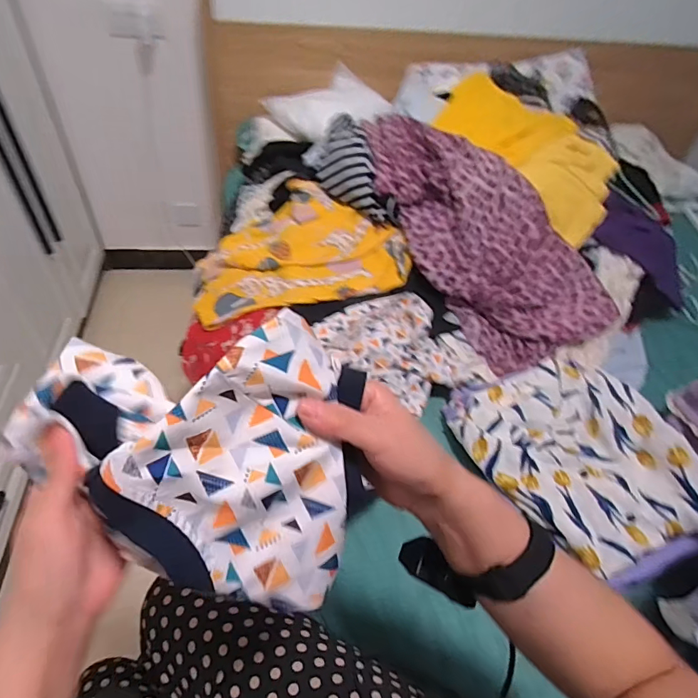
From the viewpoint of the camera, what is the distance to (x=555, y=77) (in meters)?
1.208

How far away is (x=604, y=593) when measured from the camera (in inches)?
11.60

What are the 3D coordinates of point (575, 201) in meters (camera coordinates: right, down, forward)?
(0.427, -0.278, 0.892)

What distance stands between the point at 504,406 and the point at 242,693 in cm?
52.3

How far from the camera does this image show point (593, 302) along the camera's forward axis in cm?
85.1

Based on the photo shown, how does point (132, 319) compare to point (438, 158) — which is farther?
point (132, 319)

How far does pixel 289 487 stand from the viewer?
0.877 ft

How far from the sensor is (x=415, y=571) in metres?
0.337

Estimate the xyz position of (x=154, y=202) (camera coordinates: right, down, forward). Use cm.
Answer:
(-69.8, -51.8, 152.2)

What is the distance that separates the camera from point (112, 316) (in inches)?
59.55

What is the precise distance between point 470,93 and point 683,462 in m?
0.881

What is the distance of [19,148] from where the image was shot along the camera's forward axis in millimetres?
1069

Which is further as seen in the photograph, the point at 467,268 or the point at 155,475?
the point at 467,268

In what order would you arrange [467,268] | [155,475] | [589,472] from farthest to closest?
1. [467,268]
2. [589,472]
3. [155,475]

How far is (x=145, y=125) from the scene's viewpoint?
1371 mm

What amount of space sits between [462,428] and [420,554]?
0.370m

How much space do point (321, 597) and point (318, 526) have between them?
1.97 inches

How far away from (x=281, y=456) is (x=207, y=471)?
0.046m

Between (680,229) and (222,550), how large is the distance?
5.131 feet

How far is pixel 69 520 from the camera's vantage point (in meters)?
0.248

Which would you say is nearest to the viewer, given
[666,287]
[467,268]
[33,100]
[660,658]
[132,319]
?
[660,658]

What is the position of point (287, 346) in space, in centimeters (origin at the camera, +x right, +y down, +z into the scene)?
(-3.8, -0.1, 26.2)

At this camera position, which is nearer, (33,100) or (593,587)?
(593,587)
